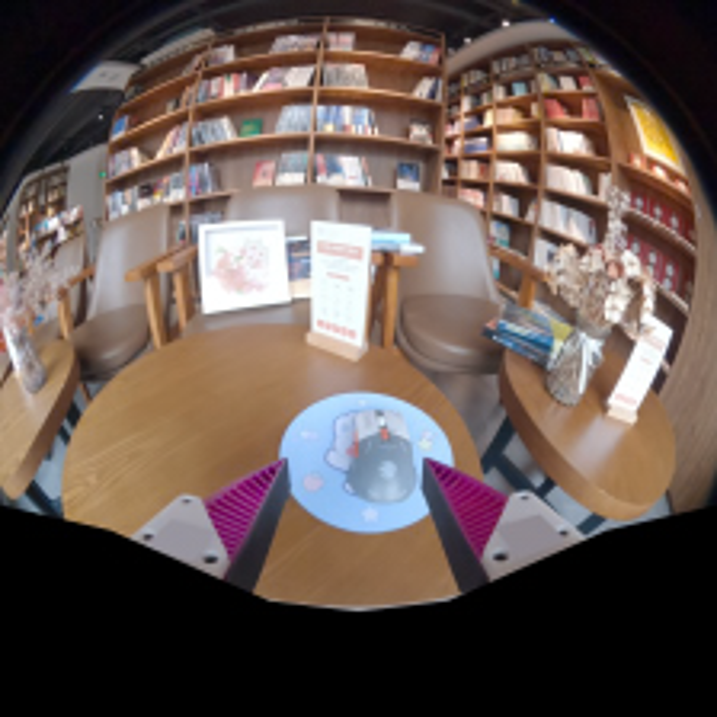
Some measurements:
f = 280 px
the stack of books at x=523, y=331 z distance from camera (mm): 528
